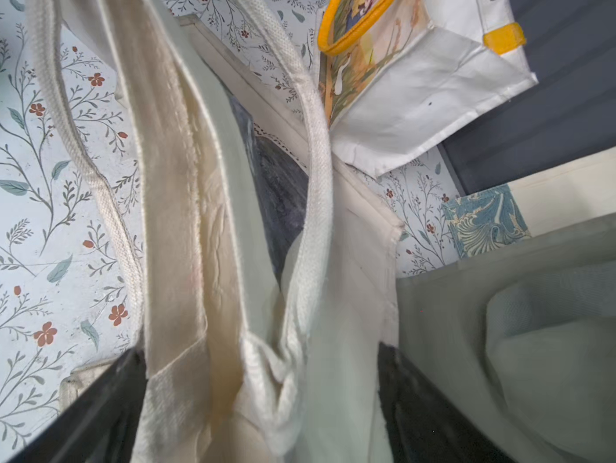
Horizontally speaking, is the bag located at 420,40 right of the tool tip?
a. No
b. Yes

b. Yes

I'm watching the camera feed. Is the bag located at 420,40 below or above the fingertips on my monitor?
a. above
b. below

a. above

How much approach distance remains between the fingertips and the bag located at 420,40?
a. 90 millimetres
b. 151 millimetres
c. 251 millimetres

c. 251 millimetres

